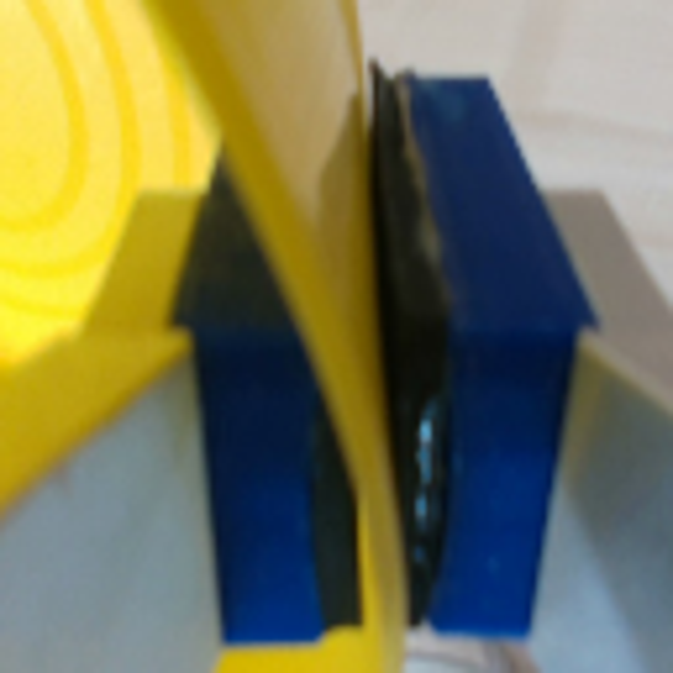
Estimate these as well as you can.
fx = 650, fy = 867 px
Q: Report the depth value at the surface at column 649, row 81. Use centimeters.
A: 22.1
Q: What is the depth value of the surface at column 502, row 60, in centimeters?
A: 21.9
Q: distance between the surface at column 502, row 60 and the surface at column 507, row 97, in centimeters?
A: 1.1
